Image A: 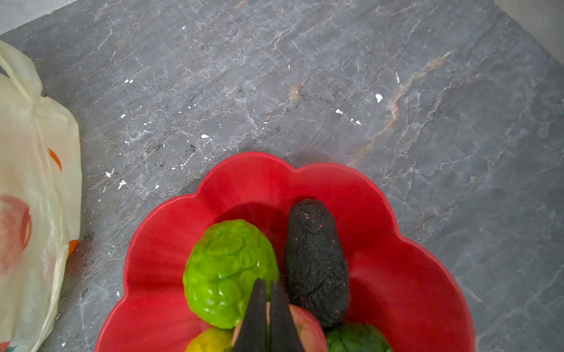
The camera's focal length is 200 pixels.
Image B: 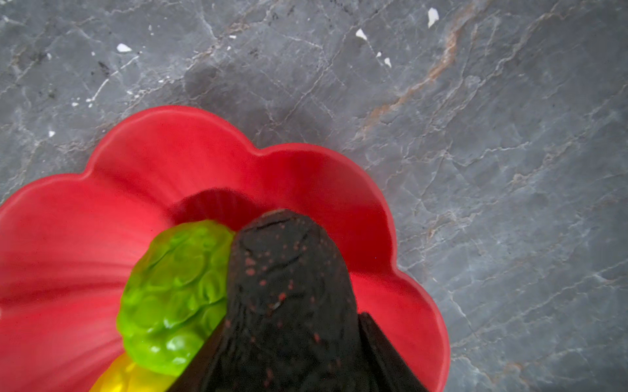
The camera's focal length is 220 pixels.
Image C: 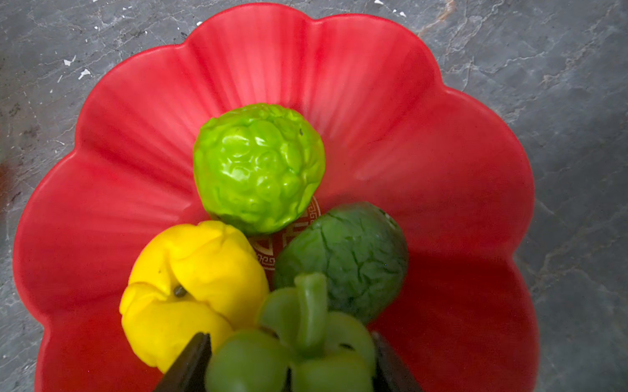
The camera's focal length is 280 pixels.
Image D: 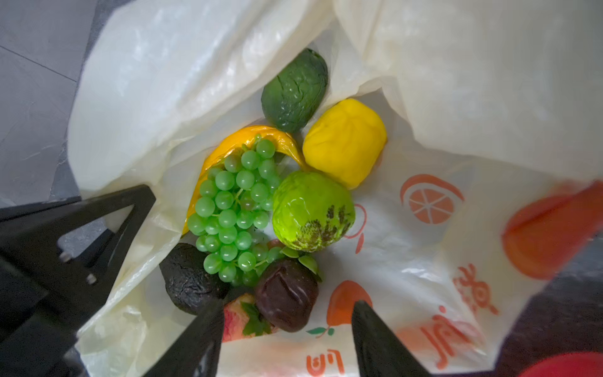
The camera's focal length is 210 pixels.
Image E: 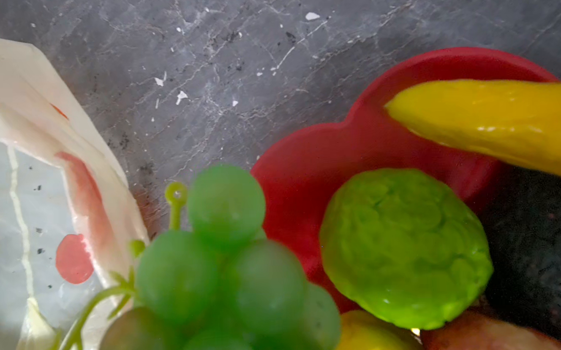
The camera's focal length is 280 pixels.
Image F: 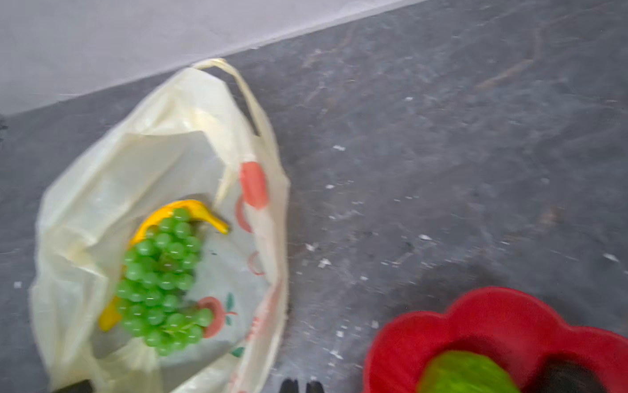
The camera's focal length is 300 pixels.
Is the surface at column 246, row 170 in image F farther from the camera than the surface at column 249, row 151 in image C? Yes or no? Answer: yes
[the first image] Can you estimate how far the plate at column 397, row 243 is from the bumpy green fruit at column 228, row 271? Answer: 0.121 m
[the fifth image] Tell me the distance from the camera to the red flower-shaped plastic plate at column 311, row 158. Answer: 0.167 m
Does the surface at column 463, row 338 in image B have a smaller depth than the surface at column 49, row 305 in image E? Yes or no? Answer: yes
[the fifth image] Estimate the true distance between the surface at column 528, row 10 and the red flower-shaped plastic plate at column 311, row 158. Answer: 0.148 m
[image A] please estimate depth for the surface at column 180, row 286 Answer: 0.181 m
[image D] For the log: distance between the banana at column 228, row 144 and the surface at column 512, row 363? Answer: 0.300 m
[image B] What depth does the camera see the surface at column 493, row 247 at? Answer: 0.160 m
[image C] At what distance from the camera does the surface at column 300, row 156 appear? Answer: 0.136 m
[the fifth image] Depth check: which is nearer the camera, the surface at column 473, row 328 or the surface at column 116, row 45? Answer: the surface at column 473, row 328
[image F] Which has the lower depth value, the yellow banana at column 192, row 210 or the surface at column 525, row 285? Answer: the surface at column 525, row 285
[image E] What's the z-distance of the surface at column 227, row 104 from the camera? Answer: 0.214 m
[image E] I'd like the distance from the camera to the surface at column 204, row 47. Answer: 0.216 m
